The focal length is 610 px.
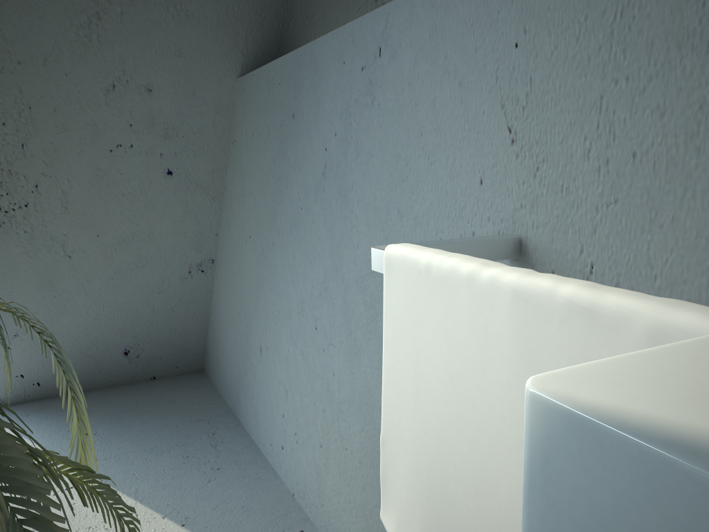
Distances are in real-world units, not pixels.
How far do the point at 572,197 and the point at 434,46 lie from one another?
358 millimetres

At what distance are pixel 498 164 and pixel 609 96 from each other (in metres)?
0.19

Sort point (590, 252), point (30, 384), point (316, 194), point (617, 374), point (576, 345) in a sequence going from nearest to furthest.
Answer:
point (617, 374)
point (576, 345)
point (590, 252)
point (316, 194)
point (30, 384)

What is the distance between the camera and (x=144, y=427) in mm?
2308

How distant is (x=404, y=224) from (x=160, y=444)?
1519mm

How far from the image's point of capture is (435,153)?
37.4 inches

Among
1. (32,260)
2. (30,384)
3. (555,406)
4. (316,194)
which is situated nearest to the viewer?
(555,406)

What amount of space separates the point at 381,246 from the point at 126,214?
1.62 metres

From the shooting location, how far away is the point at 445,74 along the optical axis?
2.97 feet

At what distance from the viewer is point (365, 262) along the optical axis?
121 cm

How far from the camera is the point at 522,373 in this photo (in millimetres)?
498

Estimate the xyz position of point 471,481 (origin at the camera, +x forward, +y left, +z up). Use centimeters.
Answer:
(58, -11, -20)

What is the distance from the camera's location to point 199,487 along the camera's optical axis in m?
1.87

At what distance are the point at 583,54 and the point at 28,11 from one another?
145cm

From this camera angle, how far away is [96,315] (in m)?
2.40

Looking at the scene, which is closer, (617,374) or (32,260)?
(617,374)

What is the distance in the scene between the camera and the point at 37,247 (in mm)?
2075

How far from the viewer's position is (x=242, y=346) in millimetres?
2184

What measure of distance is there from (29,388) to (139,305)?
619 mm

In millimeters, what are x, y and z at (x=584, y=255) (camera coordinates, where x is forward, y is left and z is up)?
(698, -261, 11)

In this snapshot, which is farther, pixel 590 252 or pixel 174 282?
pixel 174 282

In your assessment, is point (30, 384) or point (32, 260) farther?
point (30, 384)

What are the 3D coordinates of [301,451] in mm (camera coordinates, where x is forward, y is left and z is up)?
(1696, 146, -512)
